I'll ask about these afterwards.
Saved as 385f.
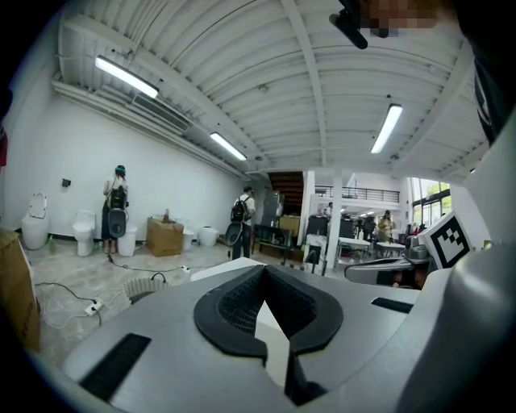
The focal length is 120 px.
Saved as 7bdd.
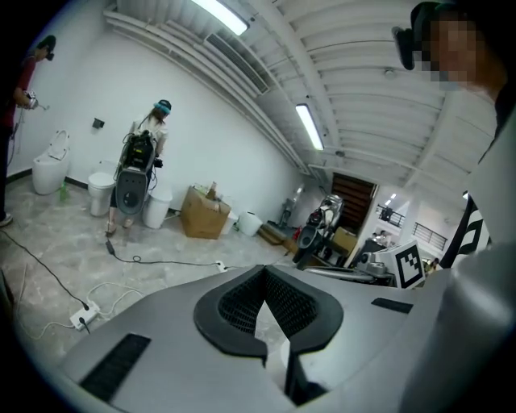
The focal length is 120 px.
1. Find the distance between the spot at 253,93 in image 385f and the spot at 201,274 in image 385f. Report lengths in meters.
2.38 m.
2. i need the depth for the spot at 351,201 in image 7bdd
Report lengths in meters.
3.50 m.
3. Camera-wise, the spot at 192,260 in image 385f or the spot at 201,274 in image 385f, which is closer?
The spot at 201,274 in image 385f.
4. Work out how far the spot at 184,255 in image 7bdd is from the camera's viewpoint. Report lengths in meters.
1.28 m.
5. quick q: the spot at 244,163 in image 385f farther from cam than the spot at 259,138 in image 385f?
Yes.
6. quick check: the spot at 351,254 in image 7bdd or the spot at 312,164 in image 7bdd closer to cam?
The spot at 351,254 in image 7bdd.
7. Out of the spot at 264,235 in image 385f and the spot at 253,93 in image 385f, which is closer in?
The spot at 253,93 in image 385f.
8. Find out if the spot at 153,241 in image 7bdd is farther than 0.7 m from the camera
Yes.
